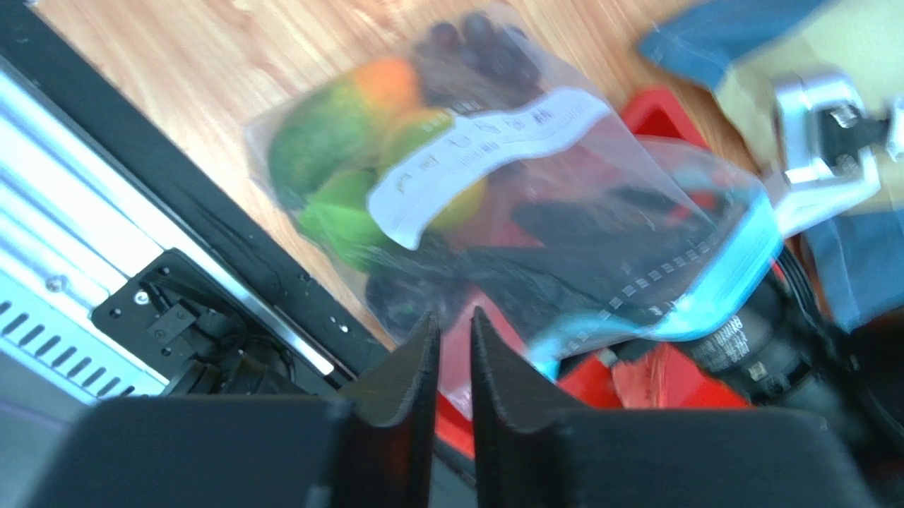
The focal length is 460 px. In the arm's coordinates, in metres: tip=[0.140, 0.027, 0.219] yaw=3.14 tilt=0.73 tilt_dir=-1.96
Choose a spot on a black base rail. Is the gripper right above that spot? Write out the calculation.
Black base rail: pixel (247, 247)
Where the gripper would land: (367, 227)
Error right in the picture ≈ -0.087 m
Error up in the picture ≈ -0.012 m
Picture right, in the arm's axes = (cos(yaw), sin(yaw)) = (cos(3.14), sin(3.14)) = (-1.000, 0.002)
Picture up, in the arm's axes = (-sin(yaw), cos(yaw)) = (-0.002, -1.000)
Move = error right × picture right + error up × picture up = -0.087 × (-1.000, 0.002) + (-0.012) × (-0.002, -1.000) = (0.087, 0.012) m
Goal = tip + move = (0.140, 0.027) + (0.087, 0.012) = (0.227, 0.039) m
Length of the move = √(0.087² + 0.012²) = 0.088 m
Lined up (within 0.02 m)? 0.088 ≥ 0.02, so no
